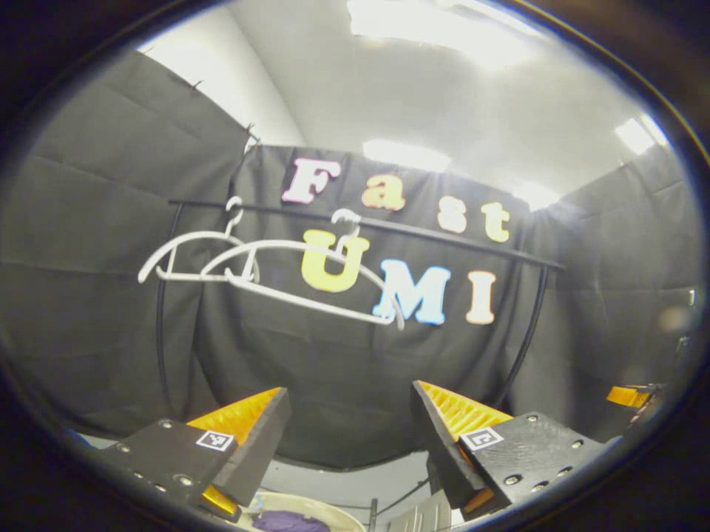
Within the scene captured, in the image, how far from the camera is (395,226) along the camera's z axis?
38.5 centimetres

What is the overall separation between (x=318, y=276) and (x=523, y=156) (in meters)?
3.232

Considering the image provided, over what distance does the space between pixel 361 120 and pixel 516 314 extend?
116.99 inches

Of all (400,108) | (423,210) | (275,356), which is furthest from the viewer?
(400,108)

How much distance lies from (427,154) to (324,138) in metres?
1.576

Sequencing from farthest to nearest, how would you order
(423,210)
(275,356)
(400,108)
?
(400,108), (423,210), (275,356)

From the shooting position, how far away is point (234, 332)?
0.985 meters

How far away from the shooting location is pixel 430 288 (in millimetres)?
1097

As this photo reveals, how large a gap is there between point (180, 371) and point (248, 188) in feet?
3.847

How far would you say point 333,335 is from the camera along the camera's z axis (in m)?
1.021

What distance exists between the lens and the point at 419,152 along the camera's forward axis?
3026 millimetres

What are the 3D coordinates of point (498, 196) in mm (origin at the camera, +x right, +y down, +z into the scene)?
(933, -509, 1258)

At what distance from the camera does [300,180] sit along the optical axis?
1242 mm

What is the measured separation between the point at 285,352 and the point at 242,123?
167.1 centimetres

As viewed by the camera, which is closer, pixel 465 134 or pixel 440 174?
pixel 440 174

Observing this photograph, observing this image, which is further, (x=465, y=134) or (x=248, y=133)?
(x=465, y=134)

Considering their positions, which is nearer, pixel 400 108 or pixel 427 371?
pixel 427 371

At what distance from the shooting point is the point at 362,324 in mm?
1043

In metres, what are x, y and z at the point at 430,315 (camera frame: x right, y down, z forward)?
(0.362, 0.263, 1.058)

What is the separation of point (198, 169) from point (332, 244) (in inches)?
34.40

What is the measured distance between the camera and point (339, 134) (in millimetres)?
2932

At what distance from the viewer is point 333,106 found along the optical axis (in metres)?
2.253

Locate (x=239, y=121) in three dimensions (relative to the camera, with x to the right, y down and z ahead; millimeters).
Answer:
(-781, -1153, 1197)
